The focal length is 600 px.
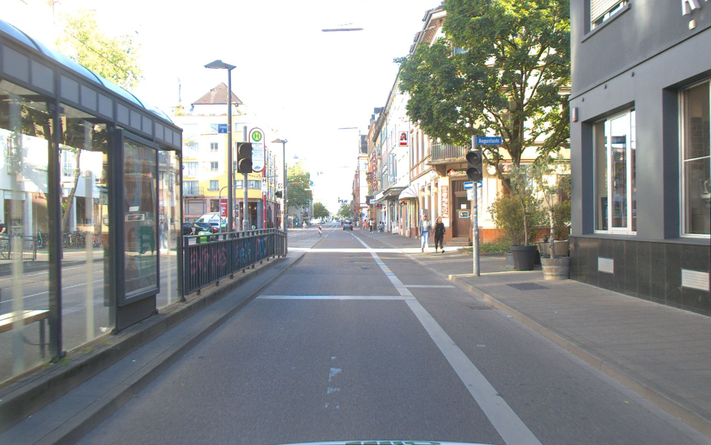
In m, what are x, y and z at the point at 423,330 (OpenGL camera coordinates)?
(0.84, -1.45, -8.13)

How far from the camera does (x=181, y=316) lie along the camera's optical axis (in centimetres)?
818

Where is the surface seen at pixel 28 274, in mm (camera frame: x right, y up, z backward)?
(-2624, -418, -4710)

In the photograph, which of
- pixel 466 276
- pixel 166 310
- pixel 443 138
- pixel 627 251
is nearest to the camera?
pixel 166 310

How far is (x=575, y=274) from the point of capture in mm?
13523

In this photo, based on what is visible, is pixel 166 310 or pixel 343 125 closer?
pixel 166 310

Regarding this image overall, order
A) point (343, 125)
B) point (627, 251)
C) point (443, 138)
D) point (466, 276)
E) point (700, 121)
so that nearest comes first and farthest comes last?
point (700, 121) → point (627, 251) → point (466, 276) → point (443, 138) → point (343, 125)

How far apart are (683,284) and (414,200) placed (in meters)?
34.3

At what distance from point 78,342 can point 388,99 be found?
191 ft

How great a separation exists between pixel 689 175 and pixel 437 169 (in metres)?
22.0

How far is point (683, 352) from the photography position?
251 inches

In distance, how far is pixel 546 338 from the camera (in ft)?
25.4

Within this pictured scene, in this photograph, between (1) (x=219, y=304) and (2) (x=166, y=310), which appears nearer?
(2) (x=166, y=310)

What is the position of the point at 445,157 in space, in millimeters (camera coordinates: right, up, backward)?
(4359, 3040, -30940)

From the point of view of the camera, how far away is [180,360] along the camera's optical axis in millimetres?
6421

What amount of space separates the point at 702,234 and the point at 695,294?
3.11ft

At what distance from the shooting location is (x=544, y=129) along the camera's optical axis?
89.9 feet

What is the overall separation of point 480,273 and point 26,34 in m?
12.4

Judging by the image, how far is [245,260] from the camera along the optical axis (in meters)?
14.1

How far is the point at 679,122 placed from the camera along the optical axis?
9714 millimetres

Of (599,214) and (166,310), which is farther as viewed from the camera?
(599,214)

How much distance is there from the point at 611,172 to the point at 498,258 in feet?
34.1

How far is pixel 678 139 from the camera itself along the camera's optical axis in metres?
9.74
